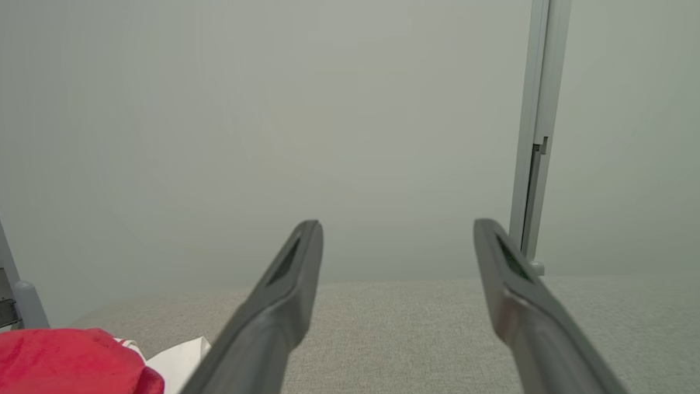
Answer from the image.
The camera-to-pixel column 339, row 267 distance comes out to 30 inches.
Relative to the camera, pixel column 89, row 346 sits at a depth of 10 inches.
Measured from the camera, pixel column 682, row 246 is 28 inches away.
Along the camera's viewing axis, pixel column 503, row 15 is 24 inches out.
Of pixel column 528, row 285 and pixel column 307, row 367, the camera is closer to pixel column 528, row 285.
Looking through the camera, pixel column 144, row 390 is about 9 inches away.
